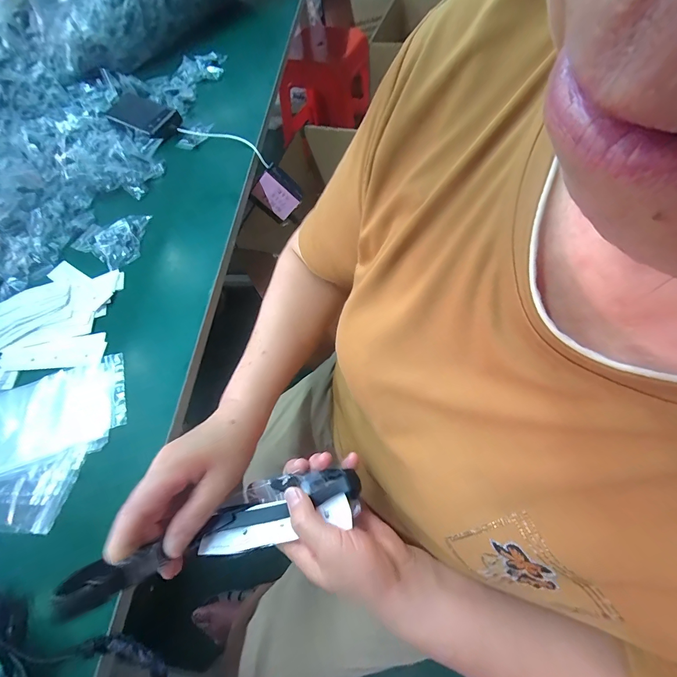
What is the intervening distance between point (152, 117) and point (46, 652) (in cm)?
81.1

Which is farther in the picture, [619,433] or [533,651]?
[533,651]

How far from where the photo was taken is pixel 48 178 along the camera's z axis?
1.894 feet

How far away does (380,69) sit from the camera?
3.485 ft

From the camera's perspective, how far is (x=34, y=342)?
452 millimetres

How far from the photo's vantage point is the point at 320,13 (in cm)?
175.9

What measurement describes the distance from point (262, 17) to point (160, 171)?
72.6cm

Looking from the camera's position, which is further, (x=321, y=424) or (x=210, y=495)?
(x=321, y=424)

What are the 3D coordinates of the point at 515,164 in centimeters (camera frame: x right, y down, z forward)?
(8.7, -8.5, 16.3)

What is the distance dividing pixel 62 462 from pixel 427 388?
406 mm

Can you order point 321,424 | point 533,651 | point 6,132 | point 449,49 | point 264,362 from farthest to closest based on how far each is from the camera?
1. point 6,132
2. point 321,424
3. point 264,362
4. point 533,651
5. point 449,49

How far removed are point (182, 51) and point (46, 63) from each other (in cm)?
30.9

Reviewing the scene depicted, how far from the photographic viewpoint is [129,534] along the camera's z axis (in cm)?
24.2

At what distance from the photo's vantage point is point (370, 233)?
246 mm

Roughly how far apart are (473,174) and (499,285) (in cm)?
6.3

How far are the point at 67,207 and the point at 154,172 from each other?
16.1cm

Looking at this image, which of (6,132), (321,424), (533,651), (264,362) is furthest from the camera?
(6,132)

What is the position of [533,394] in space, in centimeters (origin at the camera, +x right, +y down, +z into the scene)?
(10.1, 2.9, 17.1)

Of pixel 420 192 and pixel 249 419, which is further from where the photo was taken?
pixel 249 419

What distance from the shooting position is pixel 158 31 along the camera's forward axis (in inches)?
29.49

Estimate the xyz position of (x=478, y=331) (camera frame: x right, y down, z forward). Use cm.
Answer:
(7.9, -0.4, 18.6)

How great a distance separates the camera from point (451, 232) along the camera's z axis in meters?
0.19

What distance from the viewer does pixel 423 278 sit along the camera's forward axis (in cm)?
20.8
